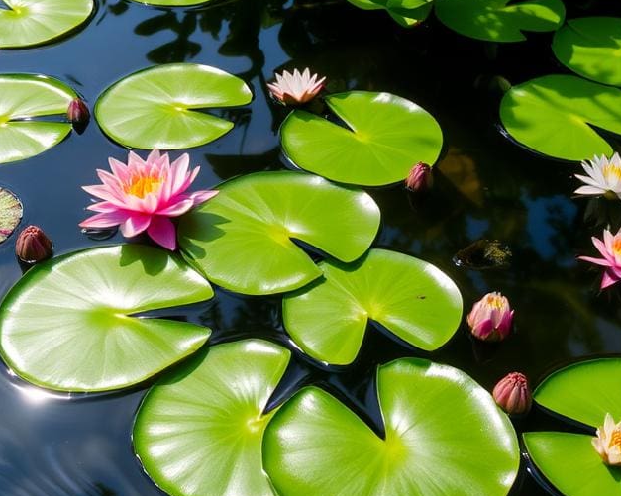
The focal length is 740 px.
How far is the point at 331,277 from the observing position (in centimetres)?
193

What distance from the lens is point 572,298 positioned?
1.96 meters

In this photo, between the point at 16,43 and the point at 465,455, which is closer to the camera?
the point at 465,455

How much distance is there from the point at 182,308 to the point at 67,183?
632 millimetres

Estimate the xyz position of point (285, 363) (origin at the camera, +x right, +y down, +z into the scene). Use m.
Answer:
(-0.06, 0.27, 1.74)

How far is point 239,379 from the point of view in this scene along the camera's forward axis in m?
1.72

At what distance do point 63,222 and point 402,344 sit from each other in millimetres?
1024

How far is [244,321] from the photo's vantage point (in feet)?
6.13

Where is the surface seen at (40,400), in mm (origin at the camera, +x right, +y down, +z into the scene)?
(-609, 344, 1711)

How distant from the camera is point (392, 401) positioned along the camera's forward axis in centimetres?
166

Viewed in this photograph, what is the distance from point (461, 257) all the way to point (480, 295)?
0.46 ft

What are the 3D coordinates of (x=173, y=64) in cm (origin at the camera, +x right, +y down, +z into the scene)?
(-48, -65, 262)

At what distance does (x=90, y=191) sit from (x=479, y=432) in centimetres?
116

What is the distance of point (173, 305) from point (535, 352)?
2.98 feet

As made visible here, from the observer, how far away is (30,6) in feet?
9.83

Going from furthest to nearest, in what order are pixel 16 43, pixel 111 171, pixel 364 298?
pixel 16 43
pixel 111 171
pixel 364 298

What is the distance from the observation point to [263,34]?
2.96 meters

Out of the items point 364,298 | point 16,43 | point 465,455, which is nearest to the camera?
point 465,455

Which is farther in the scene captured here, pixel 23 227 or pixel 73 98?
pixel 73 98

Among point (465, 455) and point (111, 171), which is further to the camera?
point (111, 171)

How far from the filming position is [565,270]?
204 cm

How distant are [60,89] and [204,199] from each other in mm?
825

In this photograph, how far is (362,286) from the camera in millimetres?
1903
